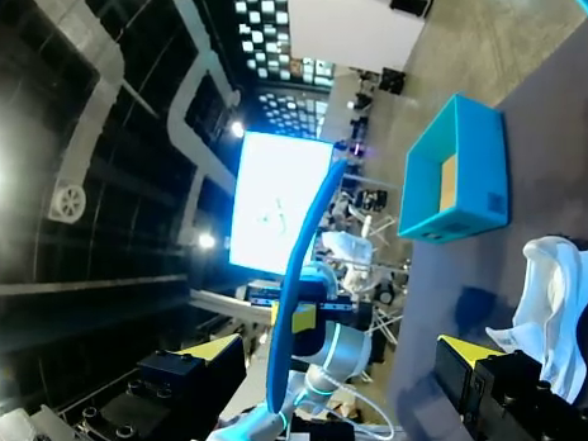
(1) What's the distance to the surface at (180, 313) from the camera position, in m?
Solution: 5.883 metres
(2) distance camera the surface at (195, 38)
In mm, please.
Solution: 4603 millimetres
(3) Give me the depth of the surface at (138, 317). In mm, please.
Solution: 4730 millimetres
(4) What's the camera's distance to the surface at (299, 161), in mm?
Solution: 1839 millimetres
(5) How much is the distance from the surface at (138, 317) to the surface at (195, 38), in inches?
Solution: 236.1 inches
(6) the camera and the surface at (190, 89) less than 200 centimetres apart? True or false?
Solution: false
